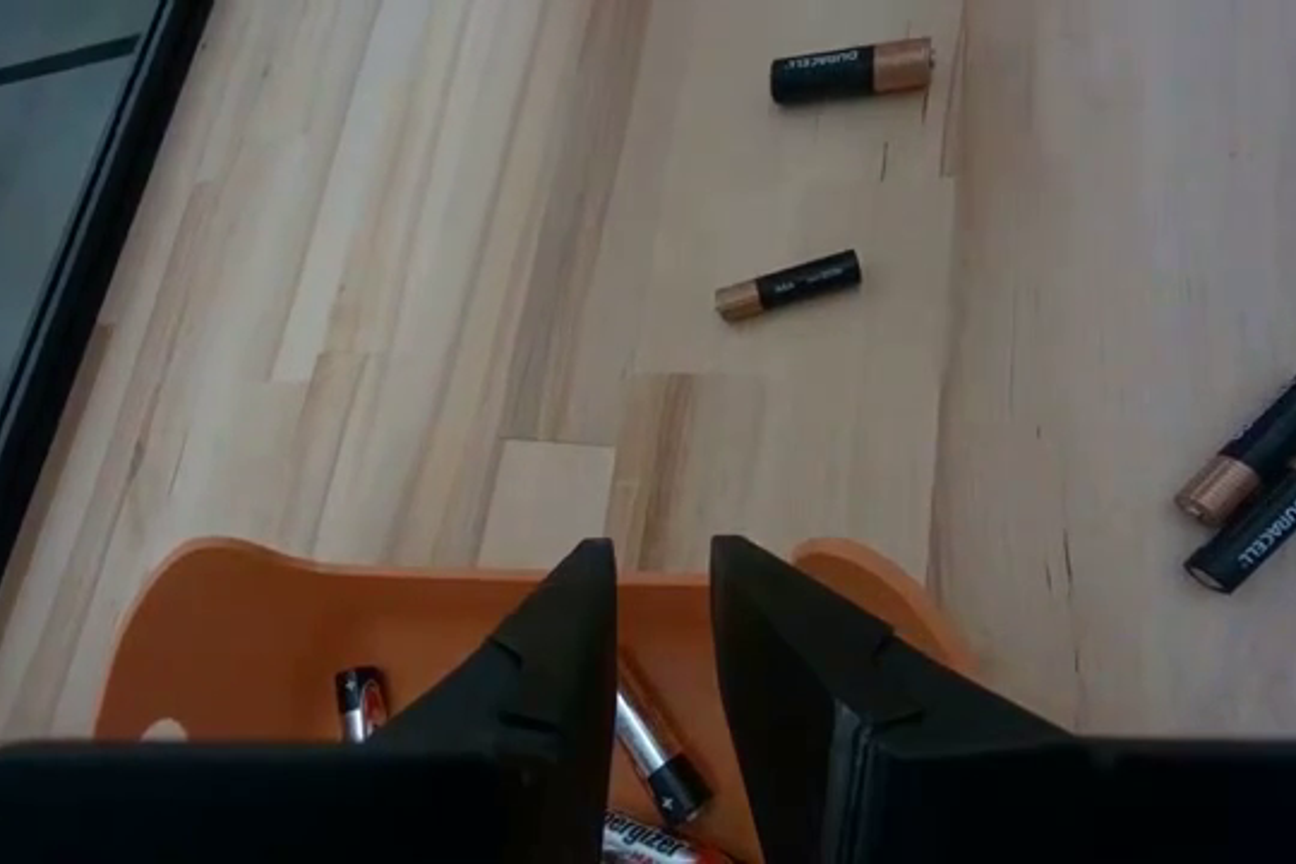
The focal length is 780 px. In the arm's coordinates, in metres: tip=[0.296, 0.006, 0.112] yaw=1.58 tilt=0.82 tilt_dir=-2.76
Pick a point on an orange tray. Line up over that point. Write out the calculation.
Orange tray: at (243, 630)
Spot straight below the gripper: (777, 666)
Offset right in the picture ≈ -0.142 m
Offset up in the picture ≈ 0.011 m
Picture right, in the arm's axes = (cos(yaw), sin(yaw)) = (cos(1.58), sin(1.58)) = (-0.009, 1.000)
Picture up, in the arm's axes = (-sin(yaw), cos(yaw)) = (-1.000, -0.009)
Move = offset right × picture right + offset up × picture up = -0.142 × (-0.009, 1.000) + 0.011 × (-1.000, -0.009) = (-0.010, -0.142) m
New position = tip + move = (0.296, 0.006) + (-0.010, -0.142) = (0.286, -0.136) m
Distance to move = √((-0.010)² + (-0.142)²) = 0.142 m
Lined up to begin with (within 0.02 m)? 0.142 ≥ 0.02, so no
